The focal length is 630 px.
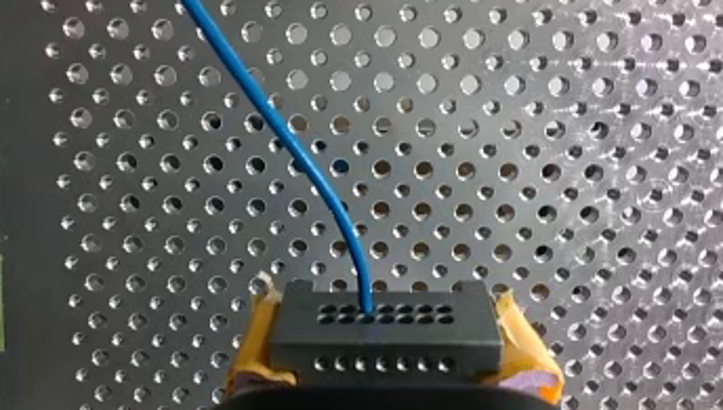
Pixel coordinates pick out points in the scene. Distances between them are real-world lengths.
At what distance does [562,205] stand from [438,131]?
70 millimetres

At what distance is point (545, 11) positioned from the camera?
0.945 ft

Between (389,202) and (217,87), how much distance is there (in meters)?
0.096

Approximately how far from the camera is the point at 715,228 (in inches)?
12.01

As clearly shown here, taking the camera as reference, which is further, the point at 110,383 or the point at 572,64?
the point at 110,383

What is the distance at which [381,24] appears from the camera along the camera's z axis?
288mm

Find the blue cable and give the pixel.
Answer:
[282,137]

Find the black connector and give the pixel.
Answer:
[387, 326]

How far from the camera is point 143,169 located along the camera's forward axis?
0.303 m

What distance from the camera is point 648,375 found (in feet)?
1.059

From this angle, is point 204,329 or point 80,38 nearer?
point 80,38

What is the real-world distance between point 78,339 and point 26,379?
0.036m

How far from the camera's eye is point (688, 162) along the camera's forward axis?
299 mm

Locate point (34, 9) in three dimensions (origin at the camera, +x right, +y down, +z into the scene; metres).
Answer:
(-0.146, -0.087, 0.289)

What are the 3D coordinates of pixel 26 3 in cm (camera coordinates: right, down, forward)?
(-14.9, -9.0, 28.9)

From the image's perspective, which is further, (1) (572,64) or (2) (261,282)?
(2) (261,282)

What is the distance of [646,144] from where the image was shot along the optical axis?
0.297 meters

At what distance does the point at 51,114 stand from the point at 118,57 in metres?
0.042

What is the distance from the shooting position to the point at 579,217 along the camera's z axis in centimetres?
30.5
